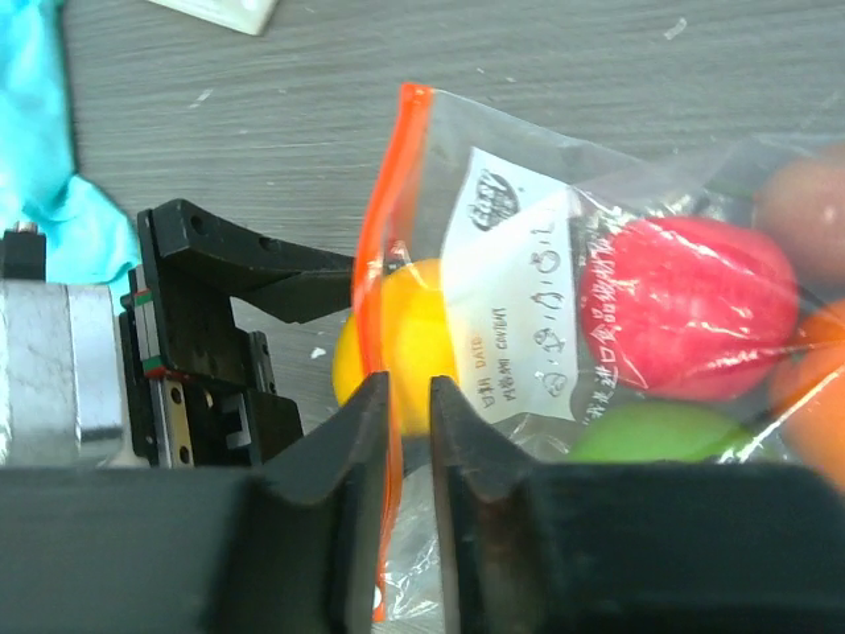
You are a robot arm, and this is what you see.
### how long is the thing, the white label at (506, 260)
Answer in centimetres. Round it. Number only.
11

### I'm about to grab the white label at (506, 260). How wide is it? Answer in centimetres. Round it. Number only.
5

### The red fruit at (691, 297) is how far from the camera? Answer in centimetres. Round it. Number only.
18

### Length of the straight line joining the red fruit at (691, 297) and the white label at (506, 260)? Answer in centimetres. Round it. Number only.
7

### Please report the distance between the lens and the bag at (623, 309). Answer in centimetres. Round it. Number only.
19

### the depth at the green fruit at (638, 432)? Answer in centimetres. Round it. Number only.
19

